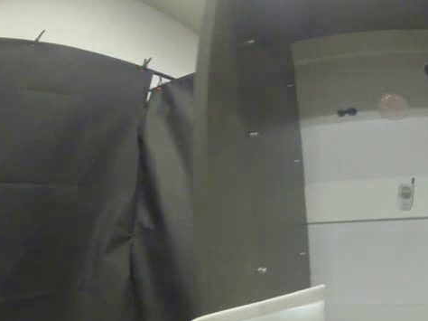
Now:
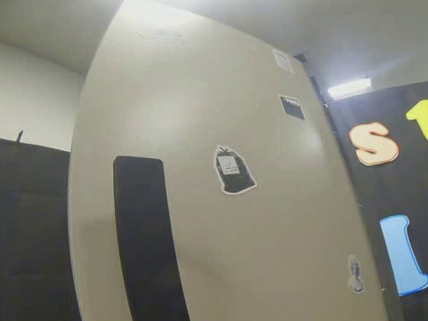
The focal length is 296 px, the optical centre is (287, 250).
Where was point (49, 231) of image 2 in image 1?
[50, 136]
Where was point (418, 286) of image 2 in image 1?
out of view
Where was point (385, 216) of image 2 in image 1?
out of view
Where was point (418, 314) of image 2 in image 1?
out of view
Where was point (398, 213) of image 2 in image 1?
out of view
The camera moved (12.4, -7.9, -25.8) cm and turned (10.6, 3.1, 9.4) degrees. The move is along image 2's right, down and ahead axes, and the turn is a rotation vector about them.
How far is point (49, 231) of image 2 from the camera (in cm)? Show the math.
Same point in image 1: (50, 136)
Lens distortion: too large to triangulate
Depth ≈ 93.1 cm
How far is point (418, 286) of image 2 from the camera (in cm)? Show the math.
Same point in image 1: out of view, so can't triangulate
Depth ≈ 97.8 cm
